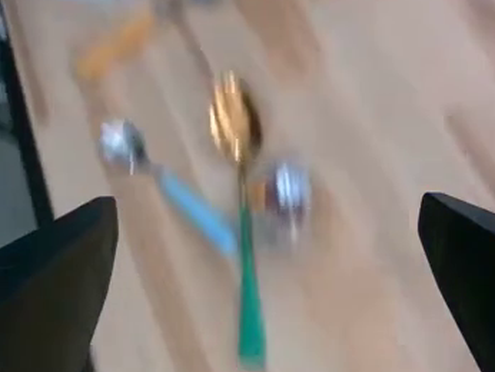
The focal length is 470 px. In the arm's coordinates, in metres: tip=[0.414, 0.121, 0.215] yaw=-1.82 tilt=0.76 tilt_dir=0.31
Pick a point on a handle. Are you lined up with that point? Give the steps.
Handle: pixel (203, 216)
Going straight down, the gripper lands at: (406, 250)
Error right in the picture ≈ -0.139 m
Error up in the picture ≈ 0.027 m
Picture right, in the arm's axes = (cos(yaw), sin(yaw)) = (cos(-1.82), sin(-1.82)) = (-0.247, -0.969)
Picture up, in the arm's axes = (-sin(yaw), cos(yaw)) = (0.969, -0.247)
Move = error right * picture right + error up * picture up = -0.139 * (-0.247, -0.969) + 0.027 * (0.969, -0.247) = (0.060, 0.128) m
New position = tip + move = (0.414, 0.121) + (0.060, 0.128) = (0.474, 0.249) m
Length of the move = sqrt(0.060^2 + 0.128^2) = 0.141 m
Lined up (within 0.02 m)? 0.141 >= 0.02, so no
